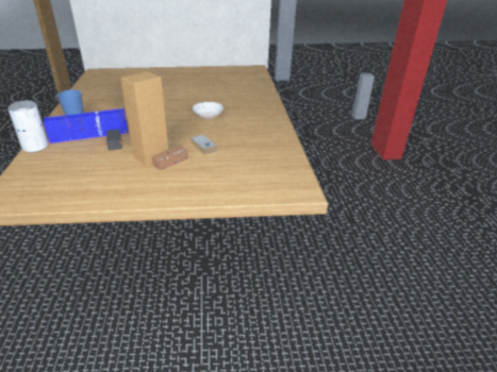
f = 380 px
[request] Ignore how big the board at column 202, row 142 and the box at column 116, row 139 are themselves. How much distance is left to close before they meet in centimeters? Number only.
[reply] 18.7
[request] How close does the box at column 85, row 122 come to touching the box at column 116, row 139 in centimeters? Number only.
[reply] 2.0
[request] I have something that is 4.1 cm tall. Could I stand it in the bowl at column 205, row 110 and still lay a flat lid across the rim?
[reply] no
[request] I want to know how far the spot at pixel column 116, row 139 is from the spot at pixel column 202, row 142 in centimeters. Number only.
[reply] 23.0
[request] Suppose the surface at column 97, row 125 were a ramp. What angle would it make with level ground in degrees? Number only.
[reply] 90
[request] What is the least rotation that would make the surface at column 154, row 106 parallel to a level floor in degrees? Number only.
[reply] 90
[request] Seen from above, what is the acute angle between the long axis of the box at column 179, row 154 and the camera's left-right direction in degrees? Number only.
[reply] 45
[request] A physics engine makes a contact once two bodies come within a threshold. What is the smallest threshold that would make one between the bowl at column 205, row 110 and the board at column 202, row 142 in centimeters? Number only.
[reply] 11.8
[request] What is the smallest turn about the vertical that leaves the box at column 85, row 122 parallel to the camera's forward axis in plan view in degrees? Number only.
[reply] 69
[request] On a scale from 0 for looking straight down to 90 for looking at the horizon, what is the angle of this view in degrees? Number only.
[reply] 56
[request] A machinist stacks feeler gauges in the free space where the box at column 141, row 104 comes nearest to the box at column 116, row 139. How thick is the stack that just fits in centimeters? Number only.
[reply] 6.2
